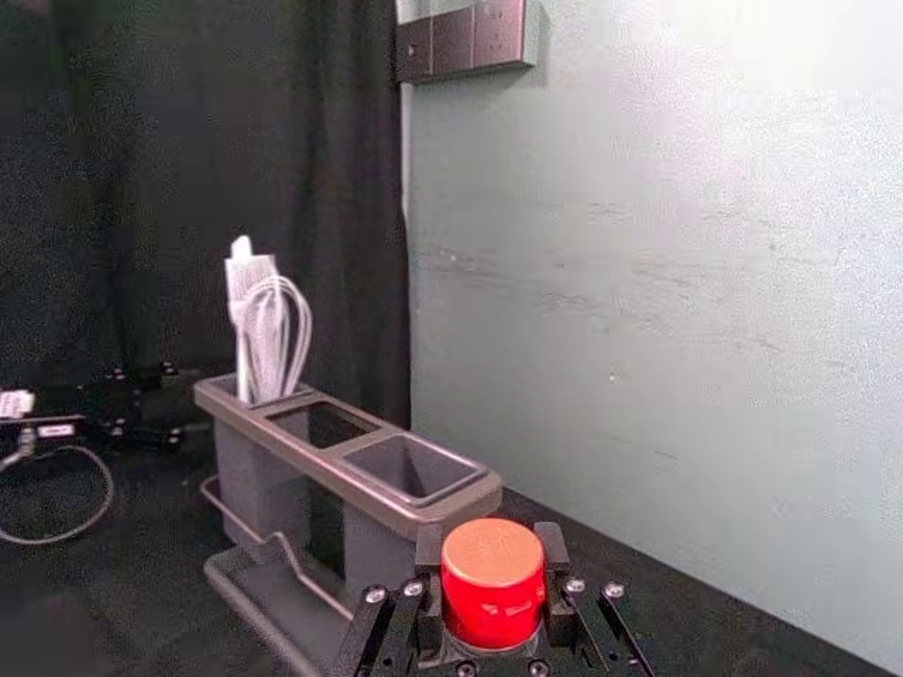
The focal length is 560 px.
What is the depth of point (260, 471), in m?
0.37
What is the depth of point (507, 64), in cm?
78.1
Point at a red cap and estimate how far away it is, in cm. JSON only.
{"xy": [493, 581], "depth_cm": 12.4}
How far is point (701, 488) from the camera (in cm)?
72.8
